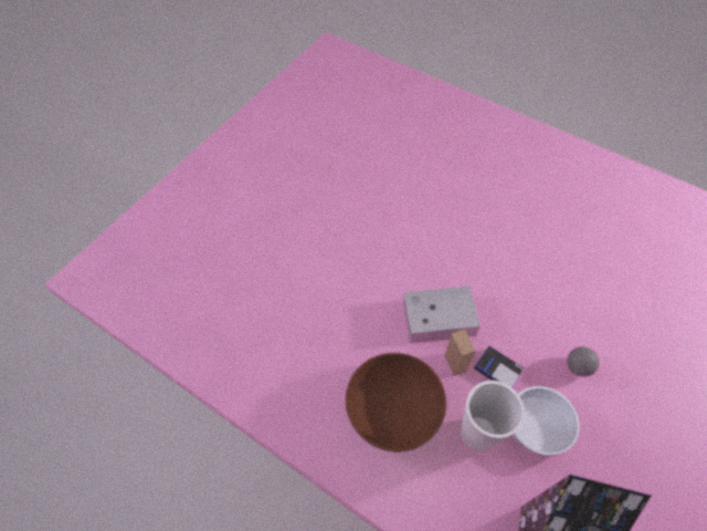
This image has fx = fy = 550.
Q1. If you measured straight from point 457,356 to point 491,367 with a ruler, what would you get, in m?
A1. 0.07

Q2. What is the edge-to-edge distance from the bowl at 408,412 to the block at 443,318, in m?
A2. 0.04

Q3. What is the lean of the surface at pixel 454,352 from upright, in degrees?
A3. 1

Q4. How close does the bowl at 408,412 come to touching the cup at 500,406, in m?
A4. 0.02

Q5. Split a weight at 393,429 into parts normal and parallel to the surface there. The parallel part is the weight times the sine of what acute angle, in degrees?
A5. 5

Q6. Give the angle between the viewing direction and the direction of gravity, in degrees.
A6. 32

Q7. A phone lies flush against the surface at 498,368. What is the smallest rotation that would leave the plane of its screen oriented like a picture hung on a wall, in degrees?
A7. 90

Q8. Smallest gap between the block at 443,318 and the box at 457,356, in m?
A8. 0.02

